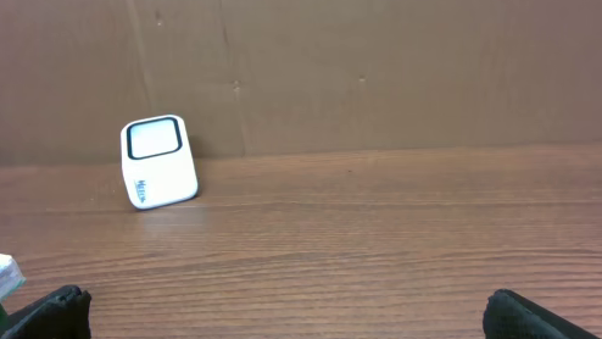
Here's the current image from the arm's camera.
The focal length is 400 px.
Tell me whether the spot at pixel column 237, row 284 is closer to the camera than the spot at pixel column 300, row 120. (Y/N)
Y.
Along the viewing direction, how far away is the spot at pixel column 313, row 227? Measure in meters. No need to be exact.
Approximately 0.45 metres.
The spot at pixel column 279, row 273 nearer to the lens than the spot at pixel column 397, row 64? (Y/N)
Y.
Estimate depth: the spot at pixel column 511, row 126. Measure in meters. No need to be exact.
Approximately 0.58 metres.
